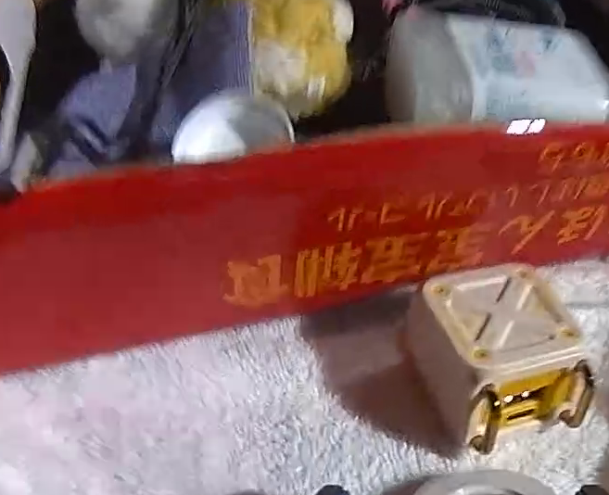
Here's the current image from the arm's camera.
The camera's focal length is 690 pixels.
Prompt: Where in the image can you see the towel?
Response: column 99, row 414

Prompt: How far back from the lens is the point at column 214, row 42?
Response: About 0.253 m

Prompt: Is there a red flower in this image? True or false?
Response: False

